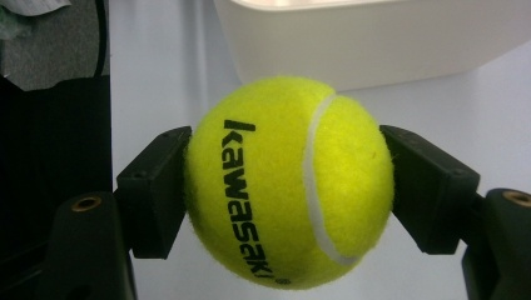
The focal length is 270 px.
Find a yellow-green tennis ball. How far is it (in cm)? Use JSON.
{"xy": [289, 184], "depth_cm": 7.0}
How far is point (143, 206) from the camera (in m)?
0.07
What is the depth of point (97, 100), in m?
0.38
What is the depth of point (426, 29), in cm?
16.2
